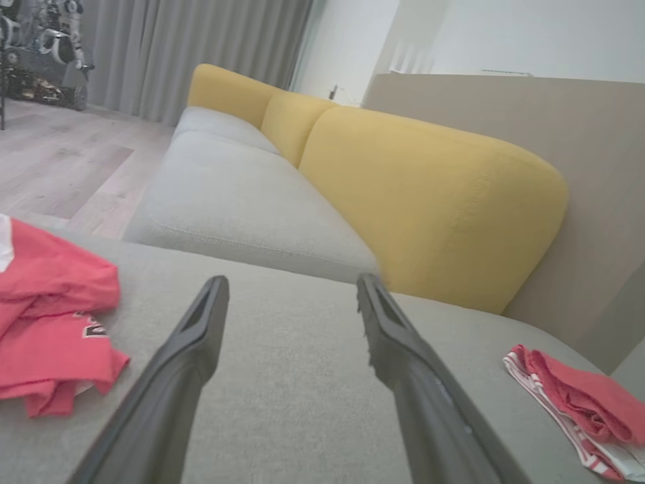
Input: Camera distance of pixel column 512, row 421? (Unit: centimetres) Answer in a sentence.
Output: Pixel column 512, row 421 appears at a camera distance of 34.6 cm.
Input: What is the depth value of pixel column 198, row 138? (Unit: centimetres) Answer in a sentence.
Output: The distance between the lens and pixel column 198, row 138 is 129.8 cm.
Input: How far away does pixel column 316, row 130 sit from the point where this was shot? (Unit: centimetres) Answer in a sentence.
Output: The depth at pixel column 316, row 130 is 154.9 cm.
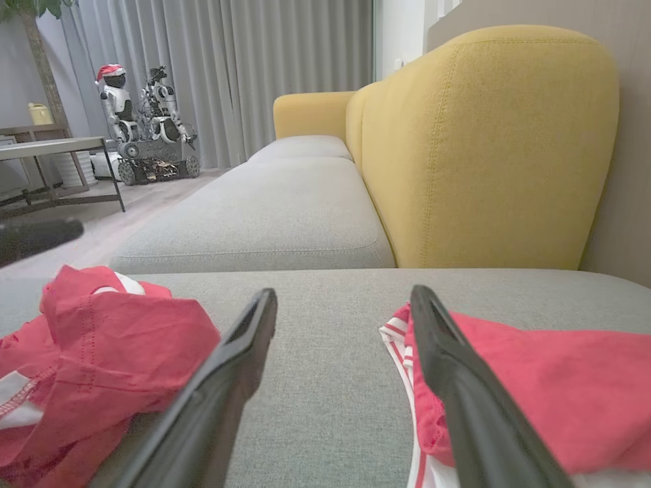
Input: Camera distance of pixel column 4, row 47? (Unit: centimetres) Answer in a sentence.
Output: Pixel column 4, row 47 appears at a camera distance of 264.2 cm.
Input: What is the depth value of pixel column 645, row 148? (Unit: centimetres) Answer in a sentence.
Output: The distance between the lens and pixel column 645, row 148 is 46.1 cm.
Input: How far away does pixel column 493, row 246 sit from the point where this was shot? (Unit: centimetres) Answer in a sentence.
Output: The depth at pixel column 493, row 246 is 54.4 cm.
